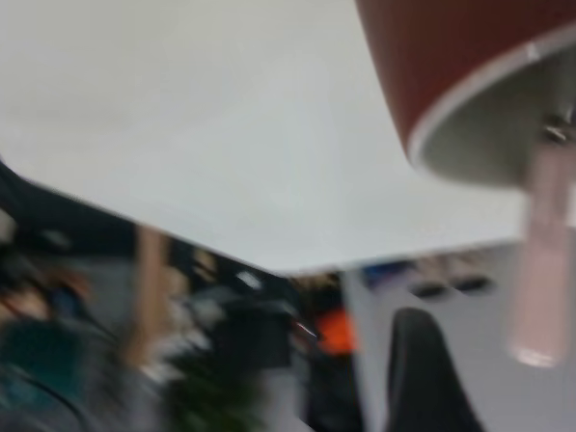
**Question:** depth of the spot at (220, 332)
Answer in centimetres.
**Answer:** 204.2 cm.

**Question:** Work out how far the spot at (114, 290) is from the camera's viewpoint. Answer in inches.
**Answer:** 55.7 in.

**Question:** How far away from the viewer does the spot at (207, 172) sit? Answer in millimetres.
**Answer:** 370 mm.

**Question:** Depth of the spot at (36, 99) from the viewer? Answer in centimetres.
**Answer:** 26.8 cm.

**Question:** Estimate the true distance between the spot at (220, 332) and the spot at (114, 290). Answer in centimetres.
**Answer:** 69.0 cm.

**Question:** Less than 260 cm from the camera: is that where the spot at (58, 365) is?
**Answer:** Yes.

